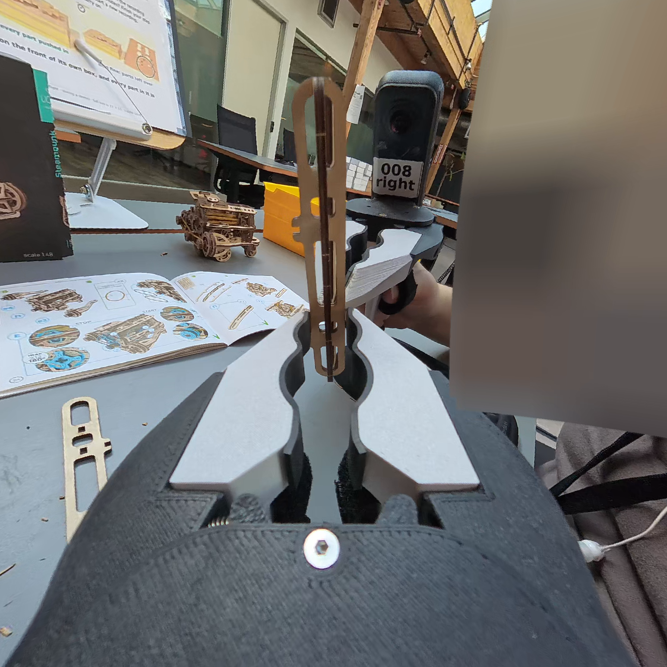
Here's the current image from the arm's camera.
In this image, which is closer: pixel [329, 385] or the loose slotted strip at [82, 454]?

loose slotted strip at [82, 454]

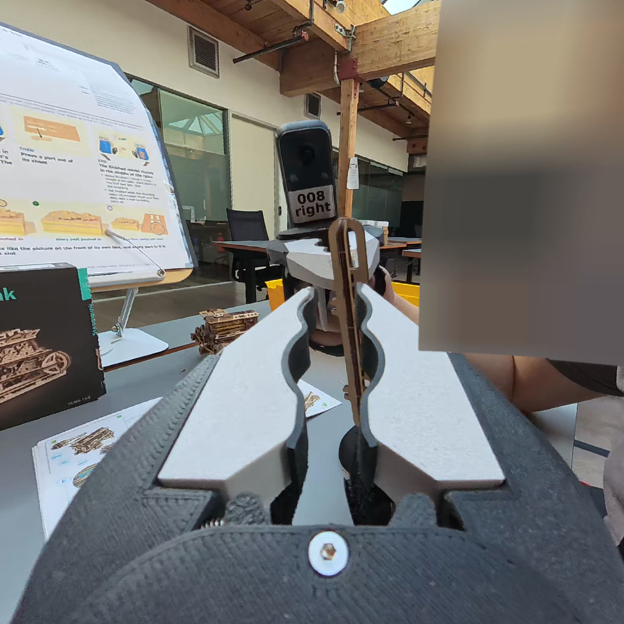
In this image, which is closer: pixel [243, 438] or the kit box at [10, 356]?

pixel [243, 438]

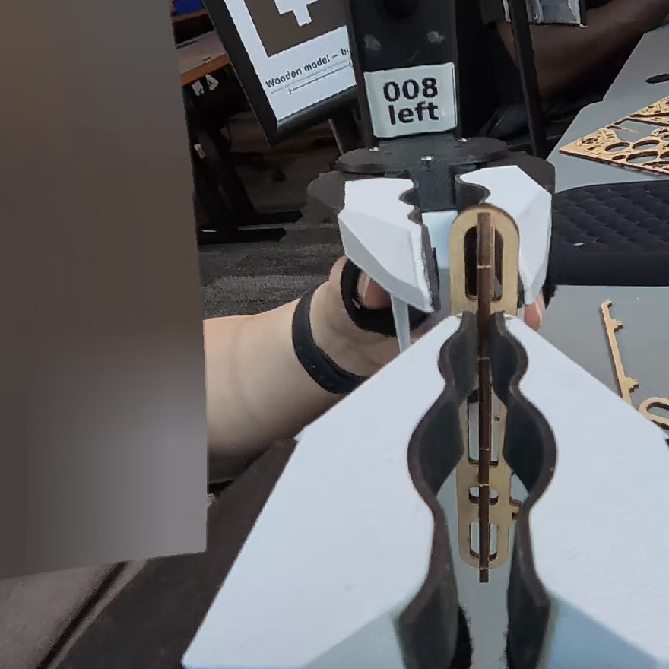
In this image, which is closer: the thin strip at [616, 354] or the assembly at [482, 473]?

assembly

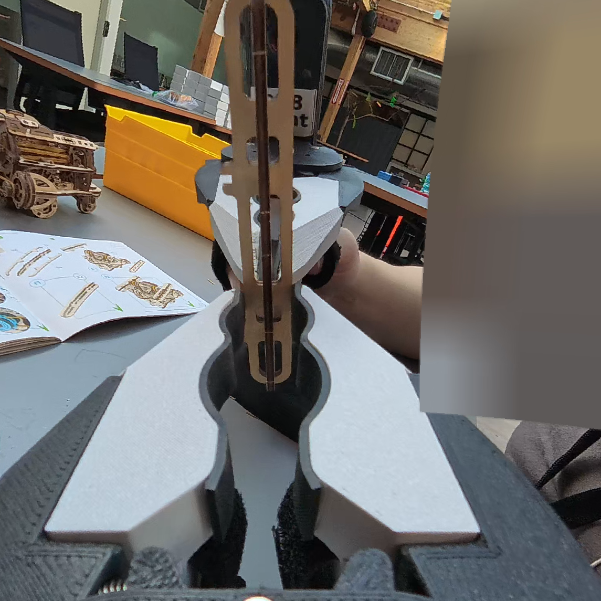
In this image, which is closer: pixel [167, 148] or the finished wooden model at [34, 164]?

finished wooden model at [34, 164]

